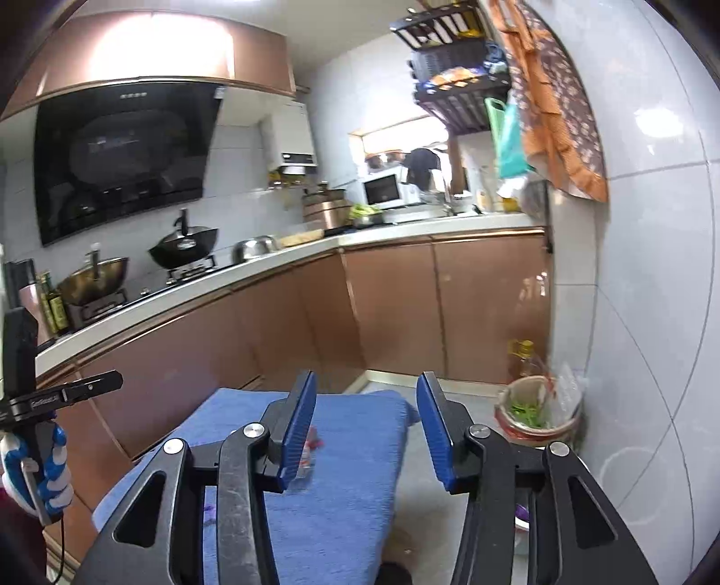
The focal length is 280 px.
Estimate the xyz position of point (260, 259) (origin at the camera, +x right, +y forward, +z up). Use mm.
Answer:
(-373, 922, 164)

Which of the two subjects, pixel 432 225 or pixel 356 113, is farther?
pixel 356 113

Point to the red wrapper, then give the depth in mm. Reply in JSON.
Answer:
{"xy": [313, 443], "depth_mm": 500}

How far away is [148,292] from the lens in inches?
28.41

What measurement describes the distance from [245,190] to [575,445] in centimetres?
200.6

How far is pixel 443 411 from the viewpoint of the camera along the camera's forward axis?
8.5 cm

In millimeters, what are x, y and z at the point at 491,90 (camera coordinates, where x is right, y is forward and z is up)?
(454, 706, 785)

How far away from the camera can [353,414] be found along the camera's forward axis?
58.2cm

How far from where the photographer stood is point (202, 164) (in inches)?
41.00

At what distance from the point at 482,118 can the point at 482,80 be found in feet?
1.347

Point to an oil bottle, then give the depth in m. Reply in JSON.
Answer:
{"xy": [522, 356], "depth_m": 0.902}

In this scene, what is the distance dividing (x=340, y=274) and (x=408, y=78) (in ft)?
4.369

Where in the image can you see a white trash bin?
(522, 518)

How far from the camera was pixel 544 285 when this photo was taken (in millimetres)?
878

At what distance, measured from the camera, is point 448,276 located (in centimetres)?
107.6

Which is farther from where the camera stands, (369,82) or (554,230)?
(369,82)

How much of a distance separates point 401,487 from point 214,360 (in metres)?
0.765

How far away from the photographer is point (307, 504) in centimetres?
36.5

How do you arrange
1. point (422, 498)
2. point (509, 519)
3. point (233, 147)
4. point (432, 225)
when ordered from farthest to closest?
point (233, 147)
point (432, 225)
point (422, 498)
point (509, 519)

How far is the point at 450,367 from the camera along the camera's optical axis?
47.95 inches
